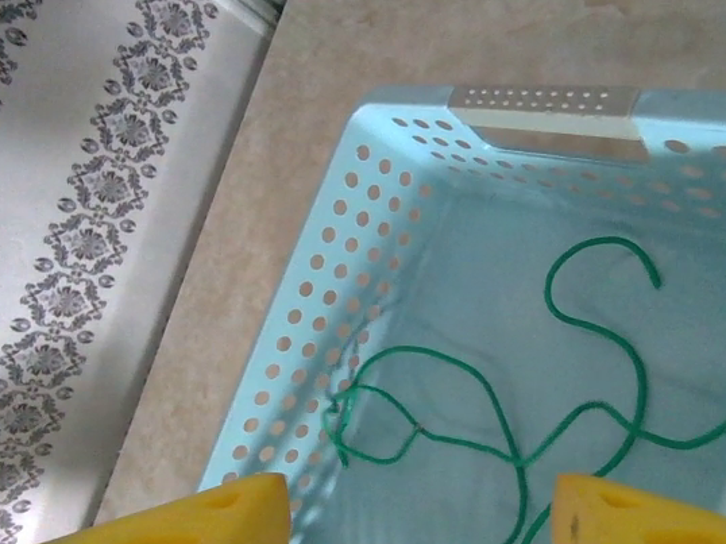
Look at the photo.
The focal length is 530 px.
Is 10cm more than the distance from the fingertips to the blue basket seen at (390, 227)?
nope

